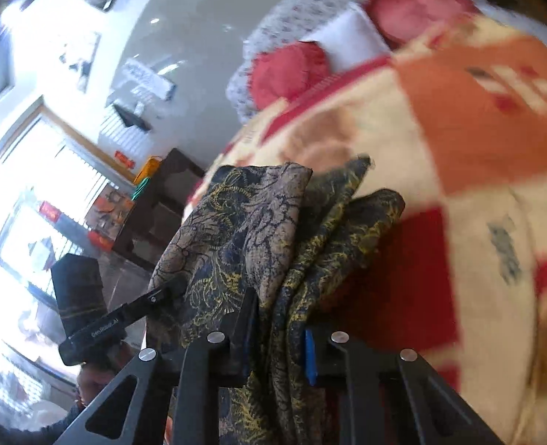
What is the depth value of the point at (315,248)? 10.0 cm.
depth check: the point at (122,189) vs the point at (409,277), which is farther The point at (122,189).
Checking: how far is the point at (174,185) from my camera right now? 190.4 cm.
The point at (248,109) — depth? 100.9 cm.
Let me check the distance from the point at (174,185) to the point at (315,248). 205.3 cm.
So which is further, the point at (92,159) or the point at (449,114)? The point at (92,159).
